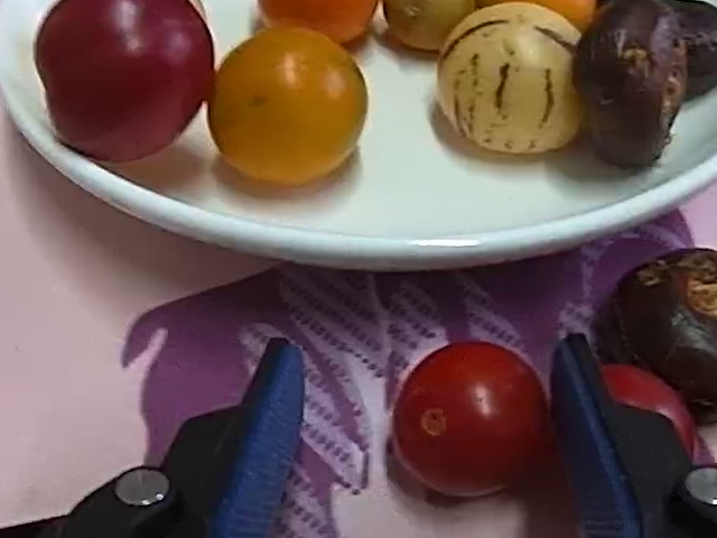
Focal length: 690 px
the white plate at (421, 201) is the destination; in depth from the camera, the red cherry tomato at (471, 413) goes farther
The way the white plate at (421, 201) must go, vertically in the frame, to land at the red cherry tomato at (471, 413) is down.
